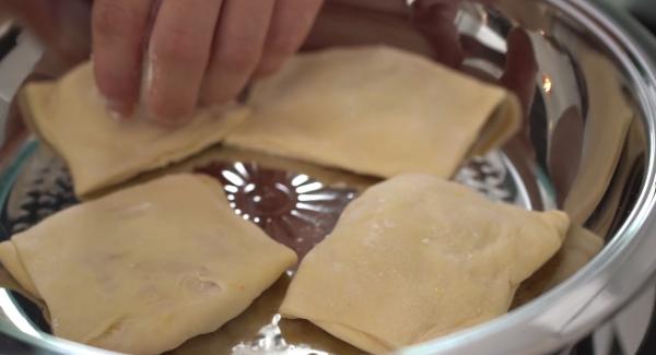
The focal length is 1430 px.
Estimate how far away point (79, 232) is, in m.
0.501
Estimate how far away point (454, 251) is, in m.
0.483
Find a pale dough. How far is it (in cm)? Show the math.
Pixel: (375, 114)
Endpoints: (253, 109), (519, 118)
Apparent size = √((519 - 253)² + (118 - 109)²) = 266 px
Real size ≈ 10.5 cm
Depth = focal length · real size / apparent size = 1430 · 10.5 / 266 = 56.4 cm
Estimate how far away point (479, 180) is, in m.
0.545
